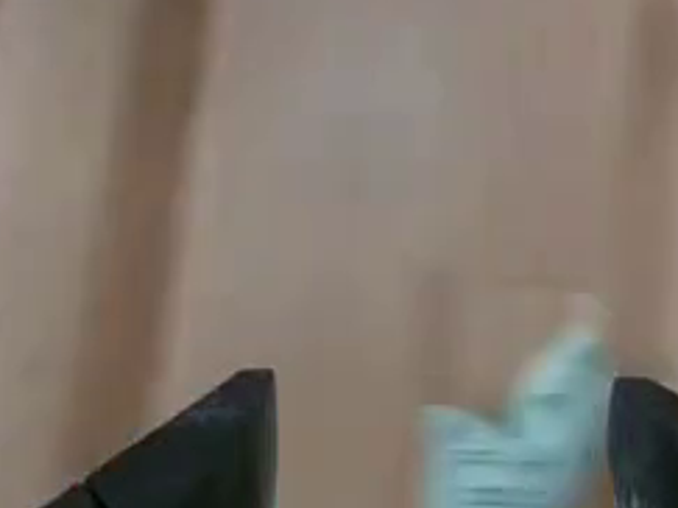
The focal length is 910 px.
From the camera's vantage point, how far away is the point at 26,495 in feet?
0.564

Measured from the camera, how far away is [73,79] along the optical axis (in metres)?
0.185

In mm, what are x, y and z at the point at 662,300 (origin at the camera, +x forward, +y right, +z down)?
(182, 66, 9)

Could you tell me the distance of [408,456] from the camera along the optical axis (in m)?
0.175

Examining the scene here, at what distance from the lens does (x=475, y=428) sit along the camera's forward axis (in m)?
0.174

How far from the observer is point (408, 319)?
7.07 inches

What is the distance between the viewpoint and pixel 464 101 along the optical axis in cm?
18.7

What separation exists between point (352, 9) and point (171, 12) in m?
0.037

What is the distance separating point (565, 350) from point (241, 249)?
68 mm

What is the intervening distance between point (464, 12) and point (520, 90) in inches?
0.80

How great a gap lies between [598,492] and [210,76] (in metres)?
0.114

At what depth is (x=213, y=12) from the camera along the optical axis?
0.616 ft

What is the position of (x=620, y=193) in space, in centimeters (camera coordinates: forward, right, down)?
(18.5, 5.8, -1.2)

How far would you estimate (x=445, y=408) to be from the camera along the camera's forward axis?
0.581 ft

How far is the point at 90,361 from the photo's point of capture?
0.578ft

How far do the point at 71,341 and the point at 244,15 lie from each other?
0.074 metres

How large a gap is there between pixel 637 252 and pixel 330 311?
0.210ft

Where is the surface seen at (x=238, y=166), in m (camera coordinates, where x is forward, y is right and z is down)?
(0.183, -0.020, -0.018)
